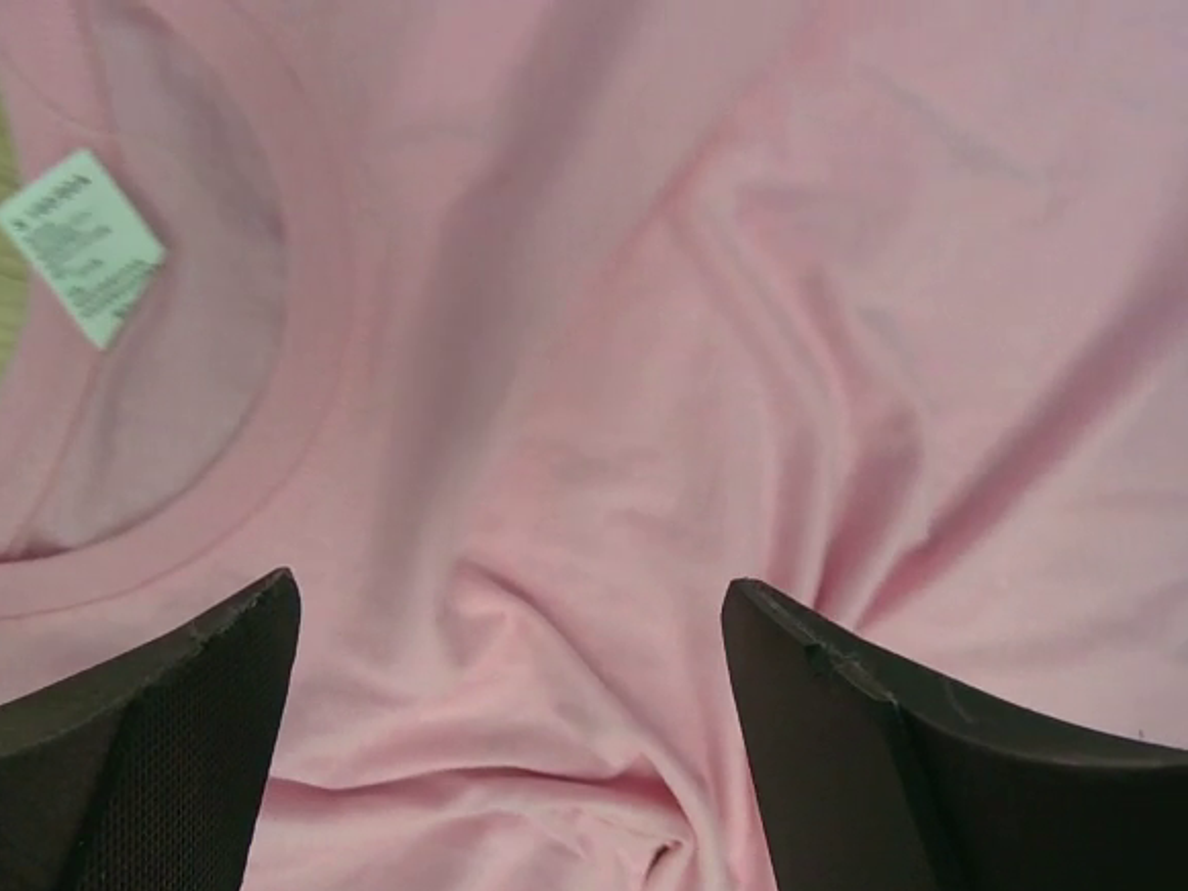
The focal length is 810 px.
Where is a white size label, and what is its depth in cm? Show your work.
Location: (72, 223)
Edge pixels: (45, 281), (135, 210)
Size in the image = √((135 - 45)² + (281 - 210)²) = 115 px
Real size ≈ 3.1 cm
Distance from the camera = focal length × real size / size in the image = 810 × 3.1 / 115 = 21.8 cm
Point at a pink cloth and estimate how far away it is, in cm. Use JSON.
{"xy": [563, 315], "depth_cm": 24.0}
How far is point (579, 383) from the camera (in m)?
0.25
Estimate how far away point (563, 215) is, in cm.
23.2
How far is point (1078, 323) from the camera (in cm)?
27.1
